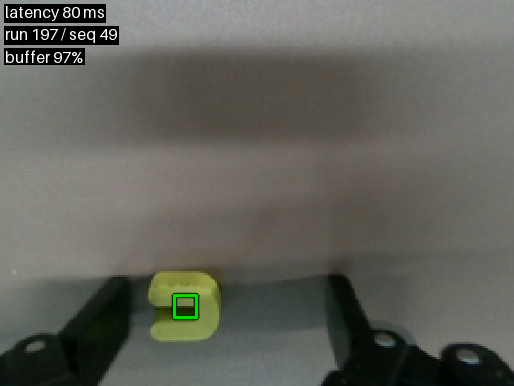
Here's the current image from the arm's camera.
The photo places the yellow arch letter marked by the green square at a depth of 15 cm.
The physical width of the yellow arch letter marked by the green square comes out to 2 cm.
